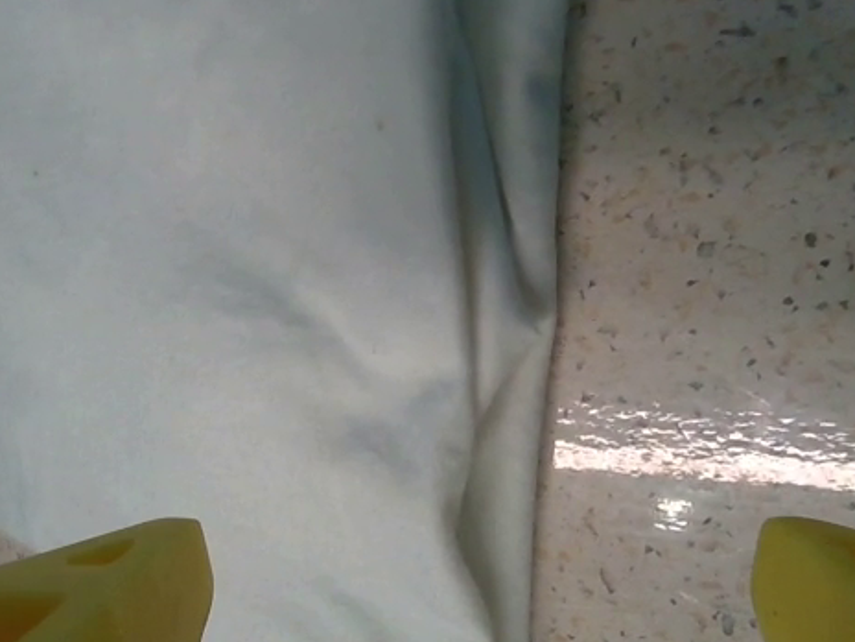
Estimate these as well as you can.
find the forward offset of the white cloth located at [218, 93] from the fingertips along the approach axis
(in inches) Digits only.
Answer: 4.0
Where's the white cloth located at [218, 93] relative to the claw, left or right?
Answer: left
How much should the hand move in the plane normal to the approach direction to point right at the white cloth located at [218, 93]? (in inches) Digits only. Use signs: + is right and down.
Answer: [-2.4, -1.5]
